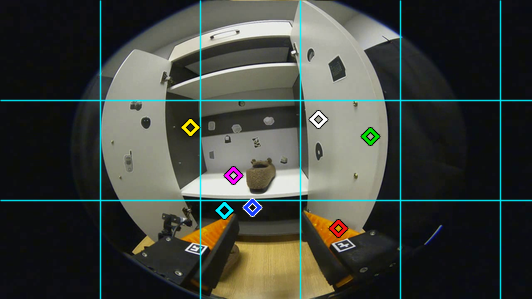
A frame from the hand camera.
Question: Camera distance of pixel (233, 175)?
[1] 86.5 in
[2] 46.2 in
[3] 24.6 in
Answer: [3]

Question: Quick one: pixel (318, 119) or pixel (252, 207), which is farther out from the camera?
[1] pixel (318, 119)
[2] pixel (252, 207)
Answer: [2]

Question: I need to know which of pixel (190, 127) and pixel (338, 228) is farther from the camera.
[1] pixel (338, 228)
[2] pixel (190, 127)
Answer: [2]

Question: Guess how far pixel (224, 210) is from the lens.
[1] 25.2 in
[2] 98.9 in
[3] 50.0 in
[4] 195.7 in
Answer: [1]

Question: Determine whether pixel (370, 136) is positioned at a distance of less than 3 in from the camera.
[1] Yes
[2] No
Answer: [2]

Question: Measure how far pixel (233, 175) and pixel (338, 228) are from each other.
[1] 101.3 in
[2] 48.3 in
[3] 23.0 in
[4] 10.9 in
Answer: [3]

